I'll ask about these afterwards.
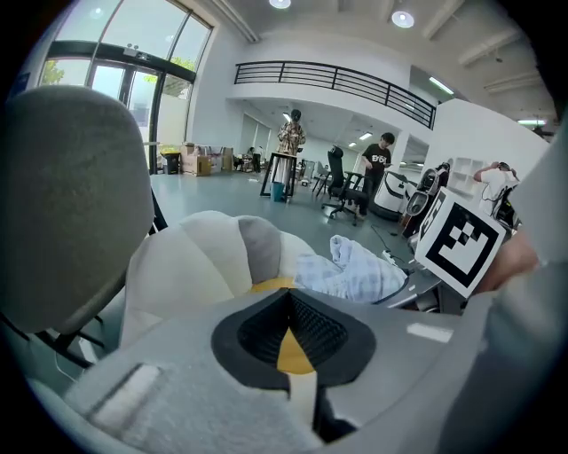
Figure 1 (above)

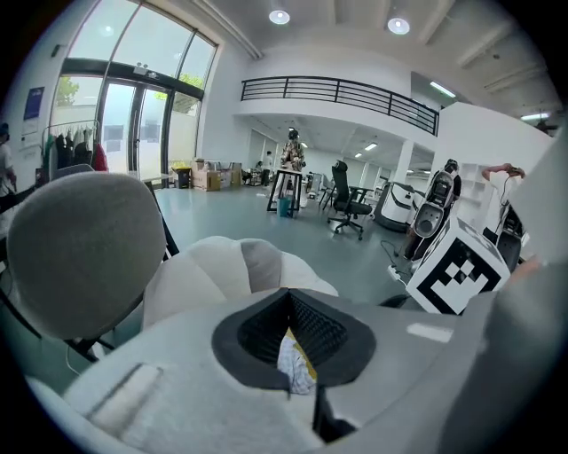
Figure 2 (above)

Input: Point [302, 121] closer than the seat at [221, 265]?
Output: No
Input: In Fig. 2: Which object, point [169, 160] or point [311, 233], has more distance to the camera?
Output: Point [169, 160]
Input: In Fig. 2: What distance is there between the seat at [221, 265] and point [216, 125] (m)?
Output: 4.12 meters
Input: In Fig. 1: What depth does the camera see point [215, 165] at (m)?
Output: 3.07 meters
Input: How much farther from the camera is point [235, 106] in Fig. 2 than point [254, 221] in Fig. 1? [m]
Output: 2.53 meters
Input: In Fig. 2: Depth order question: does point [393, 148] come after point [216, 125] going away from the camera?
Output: Yes
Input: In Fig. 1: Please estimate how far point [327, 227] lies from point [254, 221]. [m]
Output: 1.14 meters
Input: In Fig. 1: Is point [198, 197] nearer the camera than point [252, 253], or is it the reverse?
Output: Point [252, 253]
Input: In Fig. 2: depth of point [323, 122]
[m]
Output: 3.32 meters
